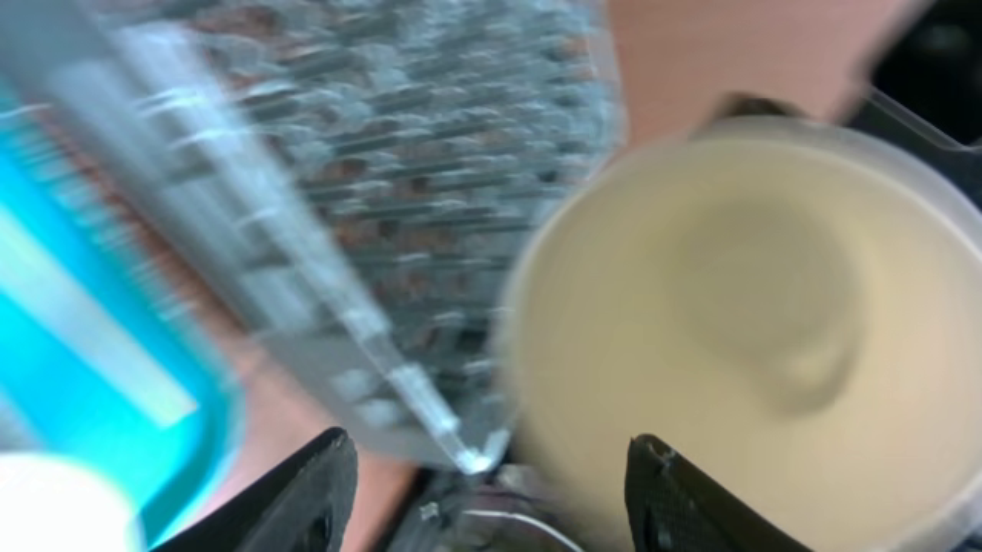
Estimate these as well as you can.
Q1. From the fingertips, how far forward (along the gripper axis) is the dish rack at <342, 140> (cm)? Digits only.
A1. 29.0

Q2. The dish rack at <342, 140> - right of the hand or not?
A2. no

